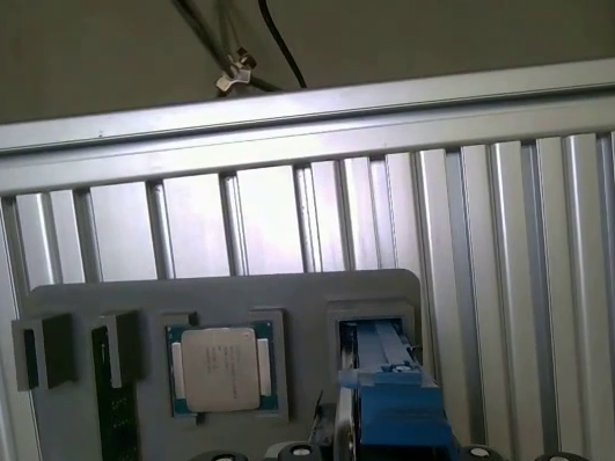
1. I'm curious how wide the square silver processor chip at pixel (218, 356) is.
Roughly 38mm
